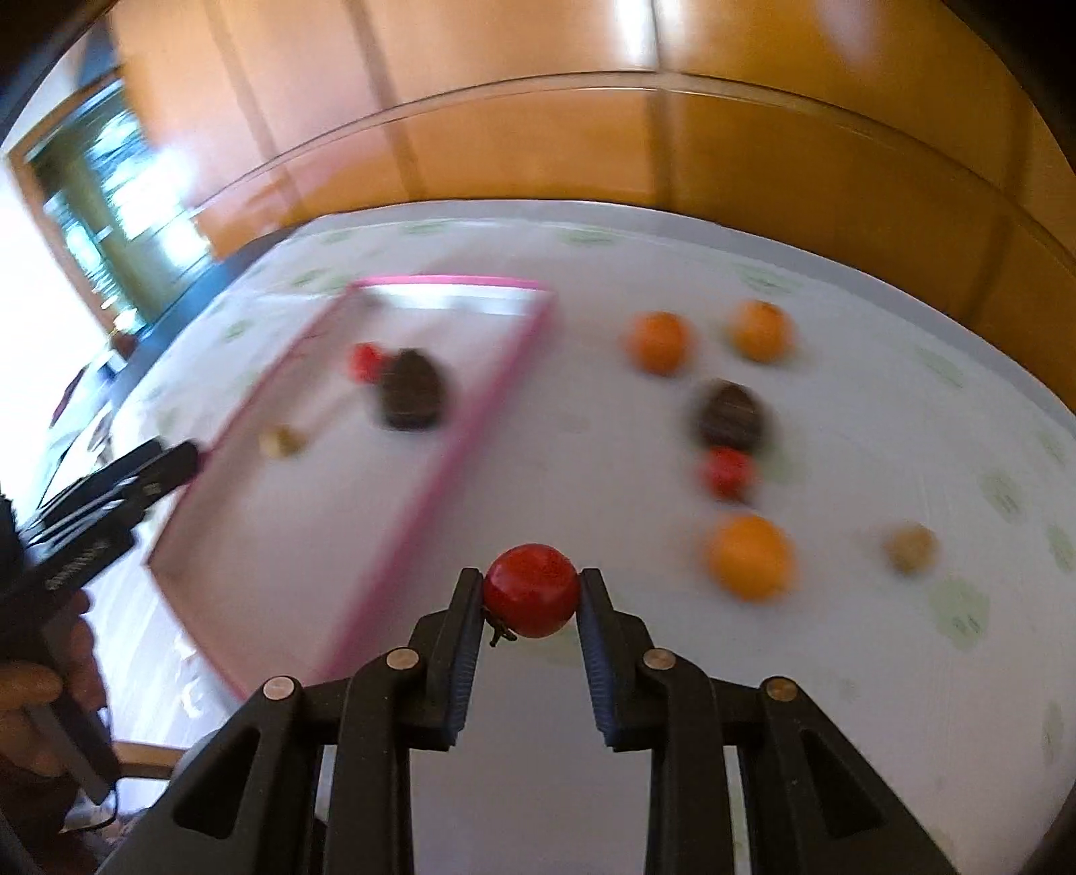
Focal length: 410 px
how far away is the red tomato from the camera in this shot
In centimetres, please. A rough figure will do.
about 11 cm
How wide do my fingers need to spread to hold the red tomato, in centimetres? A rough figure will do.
about 3 cm
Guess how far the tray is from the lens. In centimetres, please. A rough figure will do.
about 20 cm
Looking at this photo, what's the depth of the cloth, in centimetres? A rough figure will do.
about 13 cm
